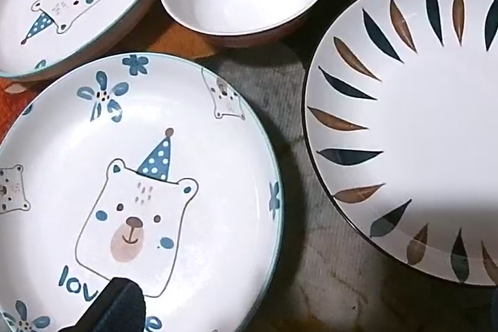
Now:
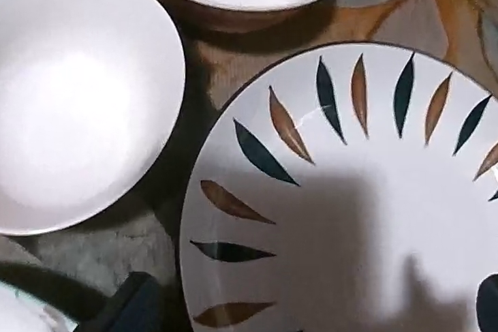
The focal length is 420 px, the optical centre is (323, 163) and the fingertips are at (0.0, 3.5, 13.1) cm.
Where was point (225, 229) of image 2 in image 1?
[343, 72]
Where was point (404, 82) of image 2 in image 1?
[494, 10]
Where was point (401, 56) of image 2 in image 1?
out of view
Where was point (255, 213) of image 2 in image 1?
[367, 70]
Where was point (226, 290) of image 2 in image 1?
[335, 108]
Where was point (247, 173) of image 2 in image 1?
[367, 44]
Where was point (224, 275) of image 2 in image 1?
[335, 99]
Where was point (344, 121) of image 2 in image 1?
[444, 29]
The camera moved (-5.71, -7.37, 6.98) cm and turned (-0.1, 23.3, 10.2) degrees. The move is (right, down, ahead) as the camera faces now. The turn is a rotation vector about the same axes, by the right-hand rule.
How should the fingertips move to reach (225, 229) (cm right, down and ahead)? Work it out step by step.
In image 1: (343, 72)
Lens distortion: small
Without the rotation = (343, 72) rotated by (0.1, -23.3, -10.2) degrees = (148, 78)
Parallax in y = 78 - 229 = -151 px
Pixels from centre = 78 - 163 = -85 px
Depth = (focal length · move down - pixels from centre · move ahead) / parallax = (420 · (-7.37) - (-85) · 6.98) / (-151) = (-3095.4 - (-593.3)) / (-151) = -2502.1 / (-151) = 16.6 cm
Right of the camera ≈ -4.0 cm
Down from the camera ≈ 2.7 cm
Offset = (right, down, depth) - fingertips = (-4.0, 2.7, 16.6) - (0.0, 3.5, 13.1) = (-4.0, -0.8, 3.5) cm
Between the fingers? no
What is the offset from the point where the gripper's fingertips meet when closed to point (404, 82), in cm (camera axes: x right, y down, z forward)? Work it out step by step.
In image 1: (494, 10)
Lens distortion: too large to triangulate
Estimated depth ≈ 21.6 cm
Right of the camera ≈ 4.3 cm
Down from the camera ≈ -4.3 cm
Offset = (right, down, depth) - fingertips = (4.3, -4.3, 21.6) - (0.0, 3.5, 13.1) = (4.3, -7.8, 8.5) cm
Between the fingers? no
